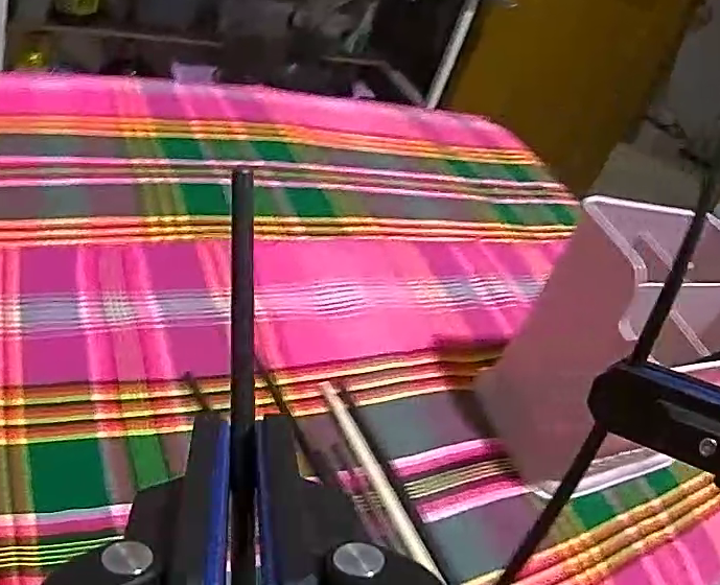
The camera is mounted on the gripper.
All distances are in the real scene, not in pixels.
The direct distance between point (586, 547) and point (469, 36) works out to 149.6 centimeters.
The direct distance between point (402, 457) and point (162, 466) works out to 12.7 centimeters.
The direct distance between point (520, 497) and point (212, 149) works out to 34.6 centimeters.
Measured from the camera, point (673, 197) is 301.2 centimeters away.
Of point (402, 457) and point (212, 149), nearest the camera position is point (402, 457).
The camera depth at point (520, 497) is 34.3 centimeters.
Point (162, 466) has a depth from the camera of 28.0 centimeters.
The range from the camera to point (469, 36) is 158.0 centimeters.
